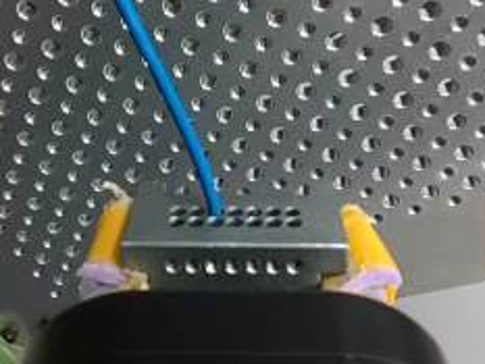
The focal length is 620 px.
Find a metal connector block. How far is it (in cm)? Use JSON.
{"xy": [269, 246], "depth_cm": 11.1}
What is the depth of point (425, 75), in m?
0.28
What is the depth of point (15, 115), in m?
0.31
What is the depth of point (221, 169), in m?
0.32
